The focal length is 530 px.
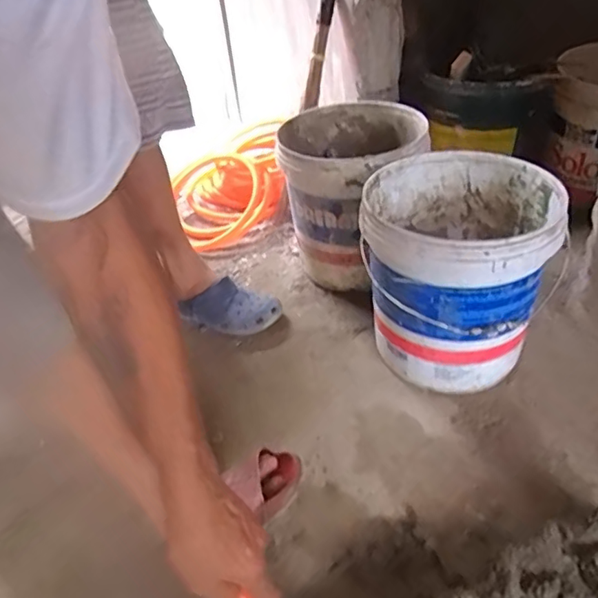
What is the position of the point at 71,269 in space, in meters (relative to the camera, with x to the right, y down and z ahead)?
(-0.151, -0.019, 0.354)

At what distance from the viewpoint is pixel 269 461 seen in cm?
69.4

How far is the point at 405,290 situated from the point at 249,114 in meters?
1.434

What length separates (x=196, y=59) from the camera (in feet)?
6.895

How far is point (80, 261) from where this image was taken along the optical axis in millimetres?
352

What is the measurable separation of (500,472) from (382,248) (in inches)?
14.99

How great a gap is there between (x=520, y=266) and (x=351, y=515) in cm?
42.5

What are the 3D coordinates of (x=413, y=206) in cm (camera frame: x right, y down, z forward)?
(21.4, -17.4, 100.5)

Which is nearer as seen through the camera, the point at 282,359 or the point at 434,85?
the point at 282,359

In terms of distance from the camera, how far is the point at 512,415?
2.912 ft

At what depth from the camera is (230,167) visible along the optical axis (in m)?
1.606

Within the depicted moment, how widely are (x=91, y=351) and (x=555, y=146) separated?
54.28 inches

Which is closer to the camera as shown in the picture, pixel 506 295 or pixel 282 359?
pixel 506 295

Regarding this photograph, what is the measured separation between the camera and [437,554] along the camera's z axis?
0.704 m

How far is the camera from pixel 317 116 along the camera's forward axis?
121.2 centimetres

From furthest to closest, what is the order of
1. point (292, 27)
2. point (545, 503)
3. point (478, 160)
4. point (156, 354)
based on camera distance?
point (292, 27) > point (478, 160) > point (545, 503) > point (156, 354)

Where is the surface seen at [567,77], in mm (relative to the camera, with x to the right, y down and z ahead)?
(646, -533, 1286)

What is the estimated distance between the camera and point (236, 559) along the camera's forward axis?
43.6 centimetres

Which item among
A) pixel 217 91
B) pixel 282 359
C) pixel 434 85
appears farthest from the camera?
pixel 217 91

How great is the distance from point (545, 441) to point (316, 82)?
3.240ft

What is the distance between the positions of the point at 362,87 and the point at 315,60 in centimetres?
13.5

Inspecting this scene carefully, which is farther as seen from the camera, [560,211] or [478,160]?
[478,160]

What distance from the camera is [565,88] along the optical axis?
130.3 centimetres
